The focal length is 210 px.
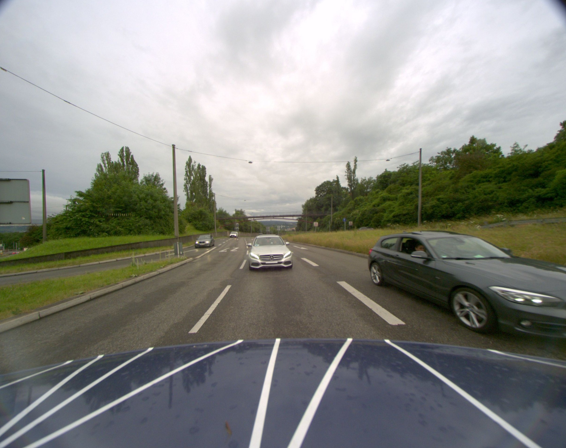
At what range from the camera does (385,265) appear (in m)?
5.24

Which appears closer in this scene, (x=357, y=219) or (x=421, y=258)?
(x=421, y=258)

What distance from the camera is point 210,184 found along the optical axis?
78.8 metres

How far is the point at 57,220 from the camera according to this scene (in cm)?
2446

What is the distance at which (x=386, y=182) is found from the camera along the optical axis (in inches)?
2794

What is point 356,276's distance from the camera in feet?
25.0

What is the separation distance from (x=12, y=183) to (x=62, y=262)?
1123 centimetres

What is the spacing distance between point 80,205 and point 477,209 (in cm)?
4275

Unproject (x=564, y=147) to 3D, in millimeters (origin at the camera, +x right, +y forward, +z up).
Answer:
(26558, 20960, 7108)

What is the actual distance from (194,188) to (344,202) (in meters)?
49.7

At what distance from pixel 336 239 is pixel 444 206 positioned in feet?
58.2

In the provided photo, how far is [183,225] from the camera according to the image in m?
31.9

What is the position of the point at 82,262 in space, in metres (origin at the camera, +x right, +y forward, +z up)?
(-14.45, 14.85, -2.82)

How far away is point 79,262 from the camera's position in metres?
14.9

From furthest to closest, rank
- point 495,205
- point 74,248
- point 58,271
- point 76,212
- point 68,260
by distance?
point 76,212 > point 495,205 > point 74,248 > point 68,260 > point 58,271

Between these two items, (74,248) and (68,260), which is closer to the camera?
(68,260)

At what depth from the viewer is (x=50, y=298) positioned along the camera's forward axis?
17.2ft

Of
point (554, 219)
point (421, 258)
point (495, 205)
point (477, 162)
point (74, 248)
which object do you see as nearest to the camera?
point (421, 258)

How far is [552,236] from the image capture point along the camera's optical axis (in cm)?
643

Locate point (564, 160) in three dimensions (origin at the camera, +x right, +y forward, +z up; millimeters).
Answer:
(25266, 19833, 5584)

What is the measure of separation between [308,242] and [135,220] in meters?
20.6

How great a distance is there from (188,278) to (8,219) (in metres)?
6.12

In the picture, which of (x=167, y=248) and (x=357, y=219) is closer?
(x=167, y=248)
